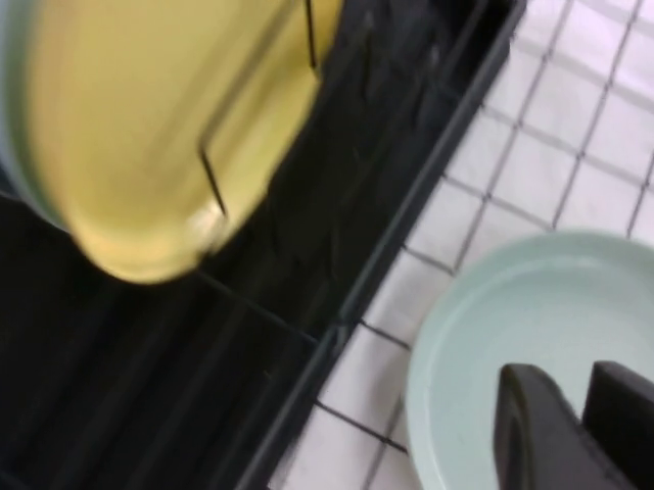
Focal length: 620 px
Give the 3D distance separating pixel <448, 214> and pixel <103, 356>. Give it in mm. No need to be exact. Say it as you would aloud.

One hundred ninety-one millimetres.

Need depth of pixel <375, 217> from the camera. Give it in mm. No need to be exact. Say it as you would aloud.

Three hundred thirty millimetres.

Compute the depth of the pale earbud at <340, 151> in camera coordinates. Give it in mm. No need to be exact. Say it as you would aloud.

Not in view.

